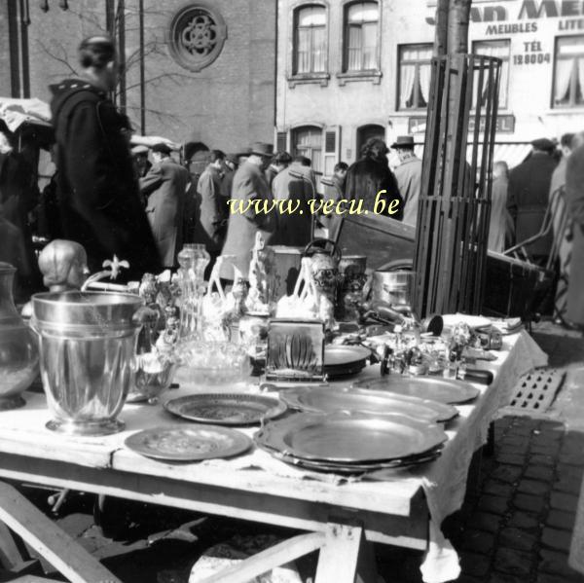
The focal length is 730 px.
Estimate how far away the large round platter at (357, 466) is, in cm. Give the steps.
Edge pixels: (273, 455), (442, 449)
Actual size ≈ 32.4 cm
Apparent size = sqrt((442 - 273)^2 + (455 - 449)^2) = 169 px
Depth = focal length * actual size / apparent size = 730 * 32.4 / 169 = 140.0 cm
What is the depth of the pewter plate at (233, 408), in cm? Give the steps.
Edge pixels: (164, 409), (287, 409)
Actual size ≈ 30.5 cm
Apparent size = 287 - 164 = 123 px
Depth = focal length * actual size / apparent size = 730 * 30.5 / 123 = 181.0 cm
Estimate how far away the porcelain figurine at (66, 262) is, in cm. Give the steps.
Edge pixels: (63, 239), (63, 291)
Actual size ≈ 13.9 cm
Apparent size = 291 - 239 = 52 px
Depth = focal length * actual size / apparent size = 730 * 13.9 / 52 = 195.1 cm
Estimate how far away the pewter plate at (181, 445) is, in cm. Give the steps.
Edge pixels: (125, 443), (252, 443)
Actual size ≈ 27.2 cm
Apparent size = 252 - 125 = 127 px
Depth = focal length * actual size / apparent size = 730 * 27.2 / 127 = 156.3 cm
